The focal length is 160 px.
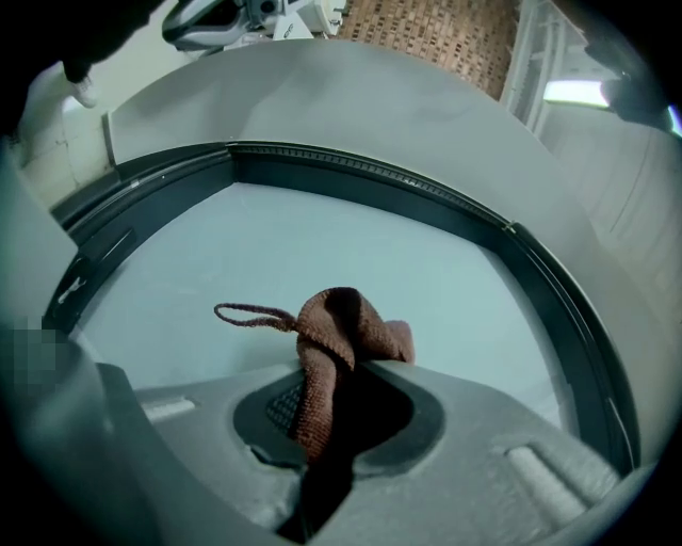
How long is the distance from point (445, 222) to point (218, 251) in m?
0.452

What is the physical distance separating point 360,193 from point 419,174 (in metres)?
0.173

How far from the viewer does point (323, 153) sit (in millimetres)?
277

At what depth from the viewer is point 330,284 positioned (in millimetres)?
166

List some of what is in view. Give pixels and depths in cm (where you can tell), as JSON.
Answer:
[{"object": "glass", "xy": [373, 256]}, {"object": "cloth", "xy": [342, 331], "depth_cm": 9.7}]

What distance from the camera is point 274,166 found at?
0.995 feet

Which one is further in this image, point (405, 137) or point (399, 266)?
point (405, 137)

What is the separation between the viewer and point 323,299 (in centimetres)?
10.3

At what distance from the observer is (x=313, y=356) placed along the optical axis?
0.274 ft

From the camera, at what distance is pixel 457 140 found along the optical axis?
0.280 meters

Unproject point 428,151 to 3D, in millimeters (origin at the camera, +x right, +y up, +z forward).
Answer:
(217, 304, 319)

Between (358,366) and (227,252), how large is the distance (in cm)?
18.1

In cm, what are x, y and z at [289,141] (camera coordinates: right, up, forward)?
(-13.5, 33.5, 33.1)

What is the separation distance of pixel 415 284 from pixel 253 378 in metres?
0.193

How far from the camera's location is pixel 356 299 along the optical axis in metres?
0.099

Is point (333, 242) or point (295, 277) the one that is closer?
point (295, 277)

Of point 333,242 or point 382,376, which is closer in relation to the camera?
point 382,376

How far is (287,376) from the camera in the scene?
71 millimetres
